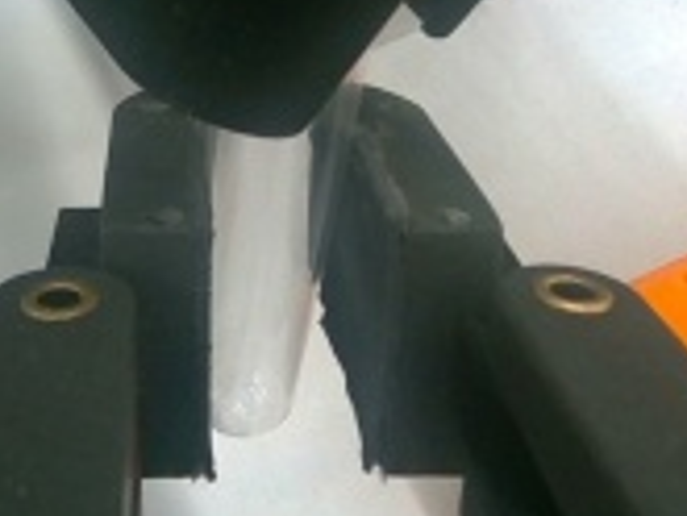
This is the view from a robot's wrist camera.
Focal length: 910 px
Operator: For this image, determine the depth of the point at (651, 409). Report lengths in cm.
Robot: 6.6
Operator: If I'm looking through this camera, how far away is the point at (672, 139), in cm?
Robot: 24.5
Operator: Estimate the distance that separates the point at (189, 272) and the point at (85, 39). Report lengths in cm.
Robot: 21.3
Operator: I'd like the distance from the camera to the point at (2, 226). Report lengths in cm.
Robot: 23.0
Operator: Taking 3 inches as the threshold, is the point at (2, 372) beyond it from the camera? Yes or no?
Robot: No.
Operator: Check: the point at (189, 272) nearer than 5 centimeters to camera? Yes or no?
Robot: No.
